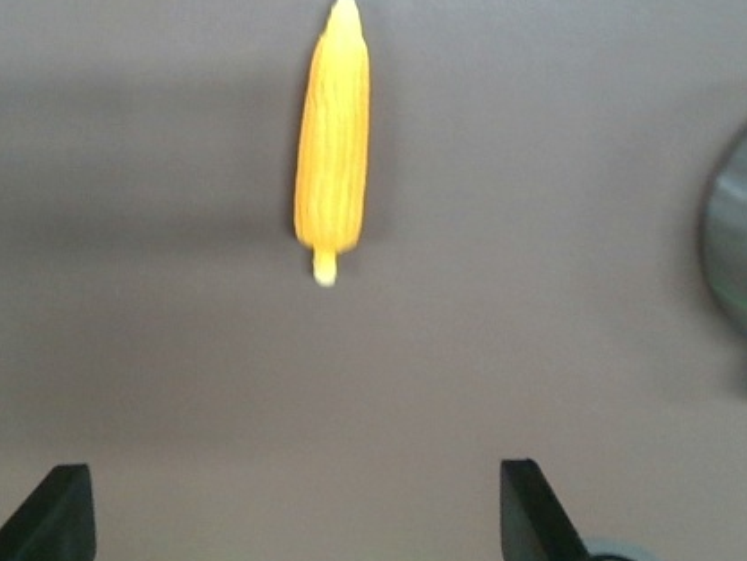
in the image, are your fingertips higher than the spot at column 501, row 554 Yes.
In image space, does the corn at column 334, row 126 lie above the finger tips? Yes.
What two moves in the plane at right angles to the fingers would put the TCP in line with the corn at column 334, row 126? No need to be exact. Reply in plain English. To point right at the corn at column 334, row 126, I need to shift 1 cm right and 9 cm up.
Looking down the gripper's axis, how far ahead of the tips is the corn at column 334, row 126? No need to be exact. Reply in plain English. In the gripper's forward direction, the gap from the tips to the corn at column 334, row 126 measures 33 cm.
